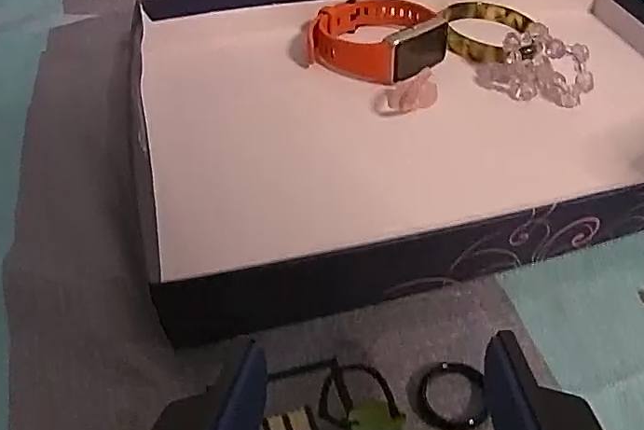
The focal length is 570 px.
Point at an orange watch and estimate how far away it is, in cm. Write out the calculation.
Pixel: (386, 62)
Edge pixels: (306, 41), (446, 41)
Size in pixels = 446 - 306 = 140 px
Actual size ~ 6.9 cm
Distance = focal length * actual size / size in pixels = 570 * 6.9 / 140 = 28.1 cm
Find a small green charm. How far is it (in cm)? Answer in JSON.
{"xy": [376, 427], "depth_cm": 14.5}
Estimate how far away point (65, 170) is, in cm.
21.2
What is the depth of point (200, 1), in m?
0.27
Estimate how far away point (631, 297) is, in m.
0.19
